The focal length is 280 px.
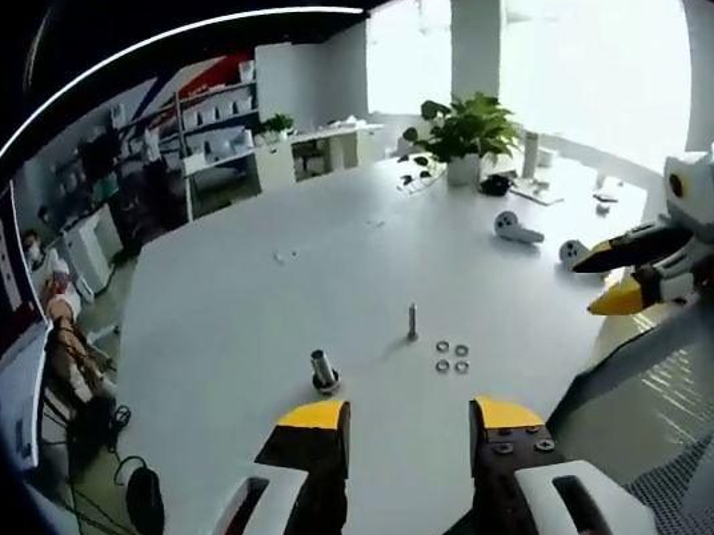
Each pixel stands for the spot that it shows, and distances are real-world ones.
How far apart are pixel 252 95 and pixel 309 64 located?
4.170ft

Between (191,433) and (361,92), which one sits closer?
(191,433)

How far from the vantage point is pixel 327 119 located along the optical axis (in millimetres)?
5128

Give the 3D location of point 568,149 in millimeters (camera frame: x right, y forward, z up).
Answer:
(1725, 1746, 1044)

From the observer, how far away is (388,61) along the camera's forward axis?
330.4 cm

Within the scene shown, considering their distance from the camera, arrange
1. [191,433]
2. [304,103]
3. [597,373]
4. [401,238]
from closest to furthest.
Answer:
[597,373], [191,433], [401,238], [304,103]

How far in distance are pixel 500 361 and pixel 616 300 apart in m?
0.215

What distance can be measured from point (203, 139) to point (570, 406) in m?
5.621

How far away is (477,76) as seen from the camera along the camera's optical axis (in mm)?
2043

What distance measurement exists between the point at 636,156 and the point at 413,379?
2.488 metres

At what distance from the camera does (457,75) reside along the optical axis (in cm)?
220.5

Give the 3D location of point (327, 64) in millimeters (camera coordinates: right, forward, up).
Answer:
(-777, 4497, 3950)

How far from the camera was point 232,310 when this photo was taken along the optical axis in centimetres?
49.1

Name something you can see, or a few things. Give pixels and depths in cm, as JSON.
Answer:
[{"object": "white table", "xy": [292, 285], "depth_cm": 53.5}, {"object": "thin threaded stud", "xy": [412, 321], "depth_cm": 37.1}, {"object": "potted plant", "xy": [466, 133], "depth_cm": 80.3}]

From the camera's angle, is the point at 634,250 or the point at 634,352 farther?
the point at 634,352

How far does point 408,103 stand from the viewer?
334.3 centimetres

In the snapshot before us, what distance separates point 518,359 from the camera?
1.063 feet

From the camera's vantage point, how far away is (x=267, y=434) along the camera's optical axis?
0.937 feet
